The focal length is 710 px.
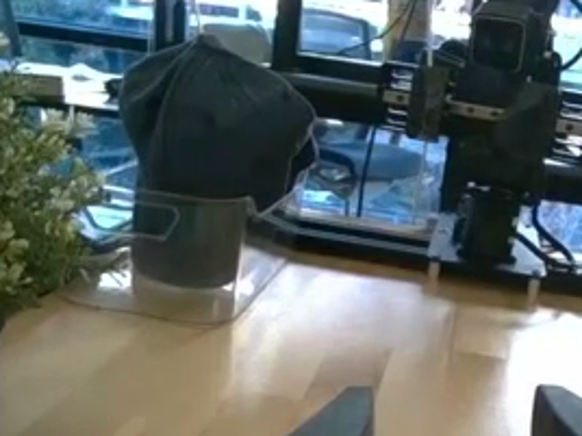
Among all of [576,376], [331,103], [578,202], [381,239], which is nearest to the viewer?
[576,376]

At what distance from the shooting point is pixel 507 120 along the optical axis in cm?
54.7

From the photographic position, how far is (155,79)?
0.62 metres

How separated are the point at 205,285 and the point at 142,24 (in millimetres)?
2938

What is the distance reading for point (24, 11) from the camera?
3.37m

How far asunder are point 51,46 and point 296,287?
298.4 cm

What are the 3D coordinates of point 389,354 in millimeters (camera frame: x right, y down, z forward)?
(79, 109, 547)

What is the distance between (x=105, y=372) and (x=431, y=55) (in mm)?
350

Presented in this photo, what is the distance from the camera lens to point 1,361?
0.50 metres

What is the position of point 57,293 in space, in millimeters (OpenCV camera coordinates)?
(-192, 65, 618)

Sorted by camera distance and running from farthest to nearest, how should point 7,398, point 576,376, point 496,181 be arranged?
point 496,181 > point 576,376 > point 7,398

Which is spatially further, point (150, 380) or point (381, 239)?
point (381, 239)

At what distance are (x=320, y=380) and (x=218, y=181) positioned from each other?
0.19 m

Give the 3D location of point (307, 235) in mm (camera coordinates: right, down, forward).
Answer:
(21, 20, 794)

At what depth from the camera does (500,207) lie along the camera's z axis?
71.9cm

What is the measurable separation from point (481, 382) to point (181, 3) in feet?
9.97

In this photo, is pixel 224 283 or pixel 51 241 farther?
pixel 224 283

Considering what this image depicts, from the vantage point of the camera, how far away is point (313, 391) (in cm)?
48.4

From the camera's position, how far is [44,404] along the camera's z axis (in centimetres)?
44.6

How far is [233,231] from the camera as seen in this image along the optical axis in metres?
0.57

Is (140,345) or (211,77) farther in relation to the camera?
(211,77)

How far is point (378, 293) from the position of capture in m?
0.68

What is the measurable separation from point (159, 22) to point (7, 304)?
310.0 cm
